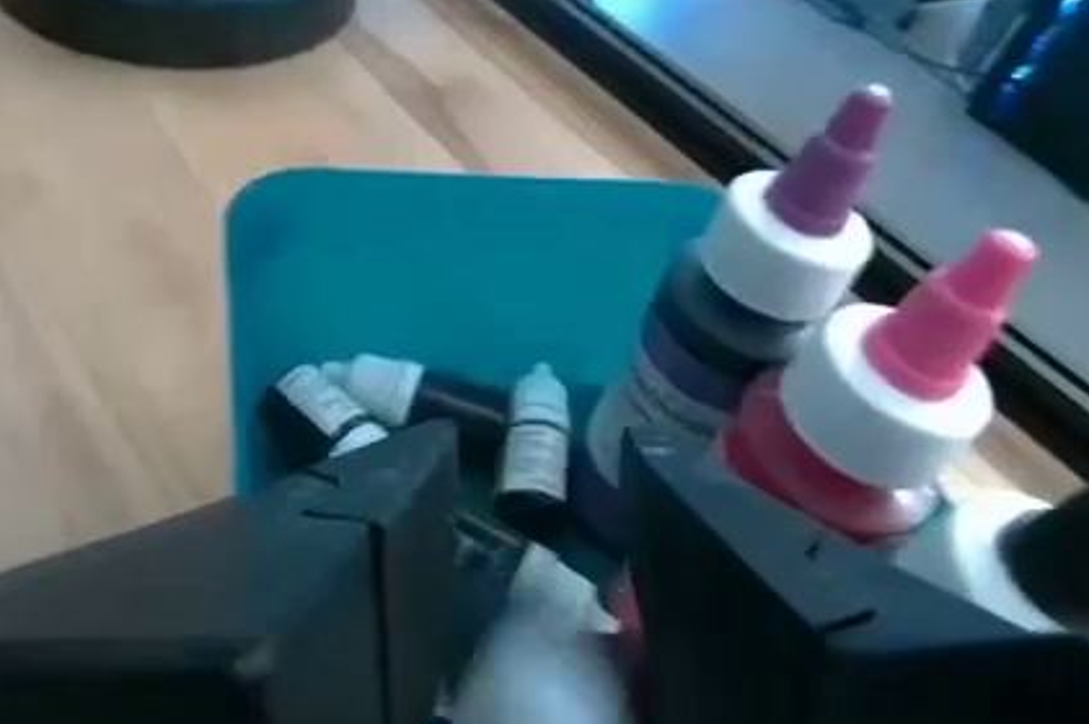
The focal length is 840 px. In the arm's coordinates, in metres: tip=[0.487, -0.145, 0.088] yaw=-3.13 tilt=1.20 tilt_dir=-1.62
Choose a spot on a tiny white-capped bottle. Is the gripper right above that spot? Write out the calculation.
Tiny white-capped bottle: at (526, 642)
Where the gripper would land: (470, 695)
Error right in the picture ≈ 0.010 m
Error up in the picture ≈ 0.011 m
Picture right, in the arm's axes = (cos(yaw), sin(yaw)) = (cos(-3.13), sin(-3.13)) = (-1.000, -0.012)
Picture up, in the arm's axes = (-sin(yaw), cos(yaw)) = (0.012, -1.000)
Move = error right × picture right + error up × picture up = 0.010 × (-1.000, -0.012) + 0.011 × (0.012, -1.000) = (-0.010, -0.011) m
New position = tip + move = (0.487, -0.145) + (-0.010, -0.011) = (0.477, -0.156) m
Length of the move = √((-0.010)² + (-0.011)²) = 0.015 m
Lined up (within 0.02 m)? 0.015 < 0.02, so yes
